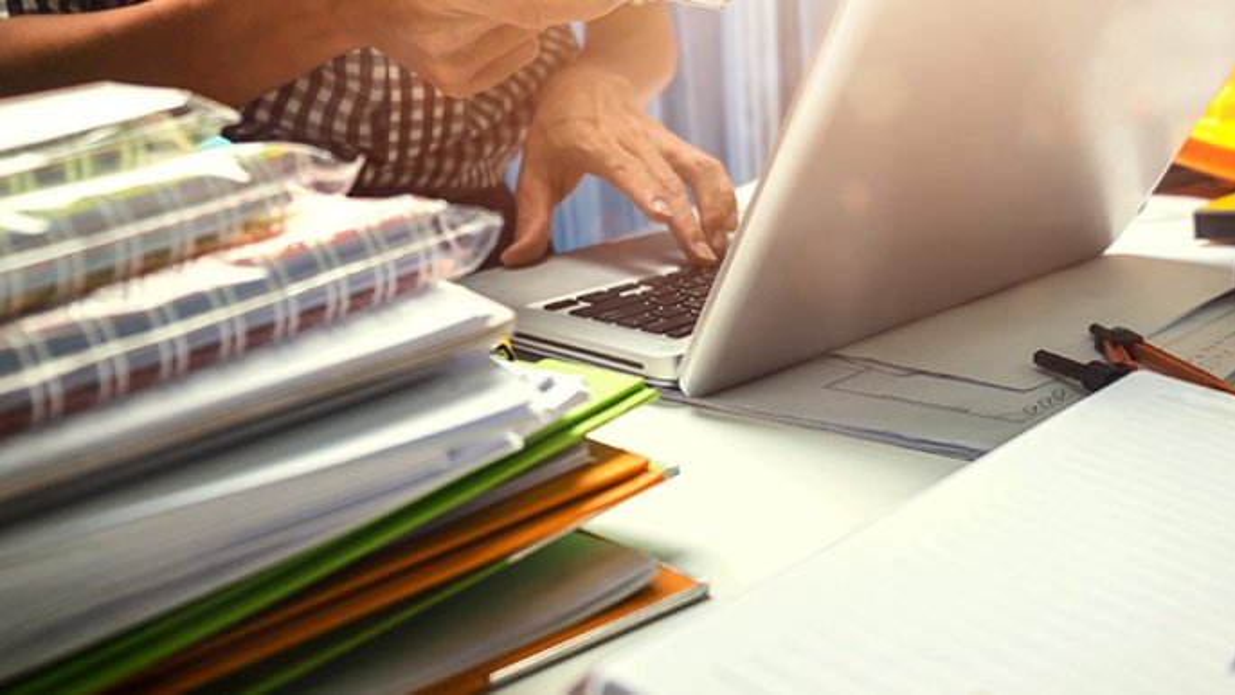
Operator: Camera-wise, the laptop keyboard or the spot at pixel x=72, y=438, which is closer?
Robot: spot at pixel x=72, y=438
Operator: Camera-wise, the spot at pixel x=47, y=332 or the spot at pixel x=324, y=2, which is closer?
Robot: spot at pixel x=47, y=332
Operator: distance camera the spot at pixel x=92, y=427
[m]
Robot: 0.696
